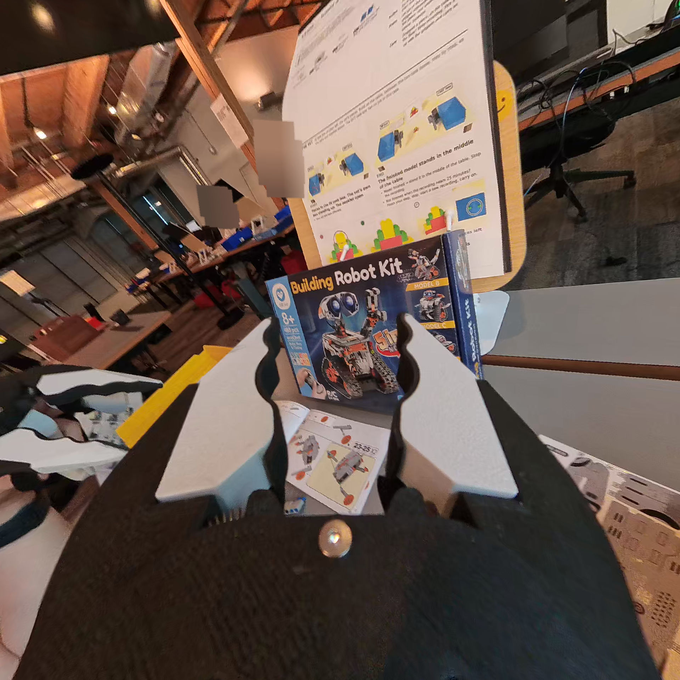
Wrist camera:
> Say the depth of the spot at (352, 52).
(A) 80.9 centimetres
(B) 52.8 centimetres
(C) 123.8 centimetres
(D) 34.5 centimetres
(D) 34.5 centimetres
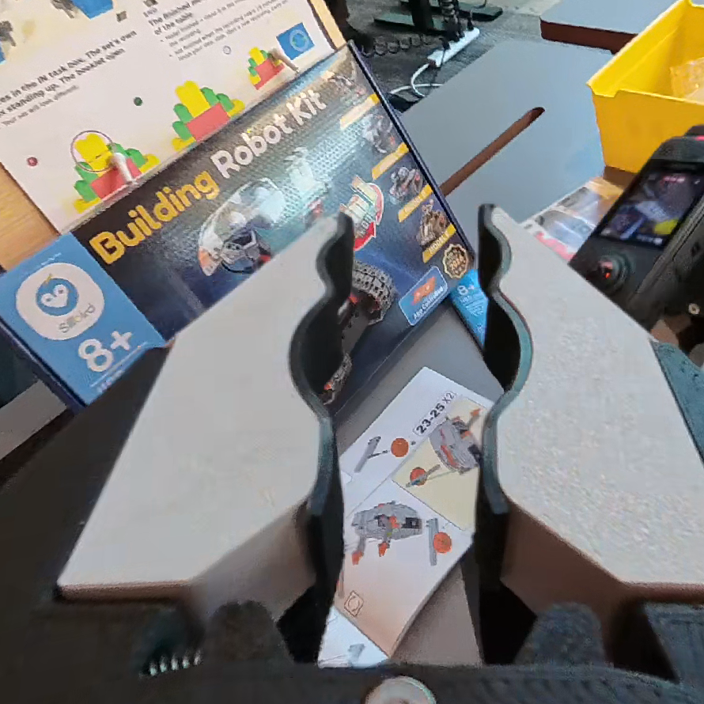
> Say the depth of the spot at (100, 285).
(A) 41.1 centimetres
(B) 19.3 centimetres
(A) 41.1 centimetres
